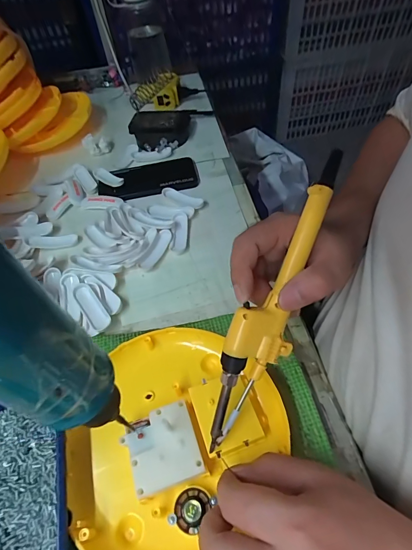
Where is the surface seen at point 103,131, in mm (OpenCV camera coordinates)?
(-201, -282, 642)

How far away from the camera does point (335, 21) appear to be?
1.333 metres

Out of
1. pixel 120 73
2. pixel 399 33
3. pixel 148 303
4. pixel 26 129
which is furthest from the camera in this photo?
pixel 399 33

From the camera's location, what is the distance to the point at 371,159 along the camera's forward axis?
370 millimetres

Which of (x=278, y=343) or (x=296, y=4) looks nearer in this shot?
(x=278, y=343)

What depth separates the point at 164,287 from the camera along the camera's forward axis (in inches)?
16.06

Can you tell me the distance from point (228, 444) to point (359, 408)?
4.74 inches

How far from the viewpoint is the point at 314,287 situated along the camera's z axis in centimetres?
23.1

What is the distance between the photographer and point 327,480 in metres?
0.216

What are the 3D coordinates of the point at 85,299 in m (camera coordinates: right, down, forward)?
(-0.144, 0.029, 0.388)

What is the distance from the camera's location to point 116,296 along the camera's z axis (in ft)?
1.284

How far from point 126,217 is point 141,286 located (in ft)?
0.416

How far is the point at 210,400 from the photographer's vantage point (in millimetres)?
281

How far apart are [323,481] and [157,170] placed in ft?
1.590

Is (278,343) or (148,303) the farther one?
(148,303)

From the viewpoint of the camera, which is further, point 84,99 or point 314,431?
point 84,99

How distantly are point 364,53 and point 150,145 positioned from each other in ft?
4.627

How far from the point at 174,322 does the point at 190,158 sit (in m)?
0.315

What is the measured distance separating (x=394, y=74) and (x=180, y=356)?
188.0 cm

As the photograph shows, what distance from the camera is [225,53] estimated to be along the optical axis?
1315mm

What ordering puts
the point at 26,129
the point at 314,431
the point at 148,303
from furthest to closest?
the point at 26,129 > the point at 148,303 > the point at 314,431

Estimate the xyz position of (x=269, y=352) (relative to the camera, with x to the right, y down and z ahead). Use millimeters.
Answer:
(47, 57, 239)

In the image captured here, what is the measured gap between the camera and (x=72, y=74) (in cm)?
75.7
